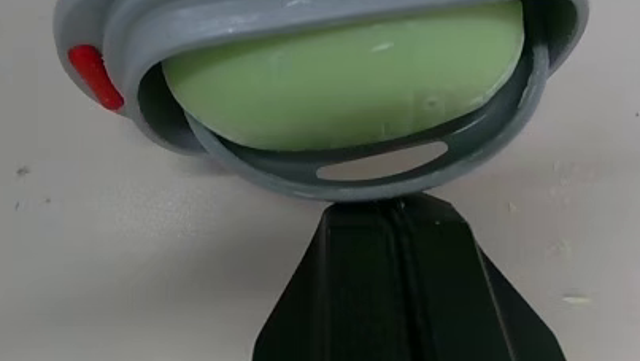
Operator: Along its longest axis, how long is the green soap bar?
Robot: Roughly 1.6 inches
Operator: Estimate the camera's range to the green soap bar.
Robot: Roughly 2.9 inches
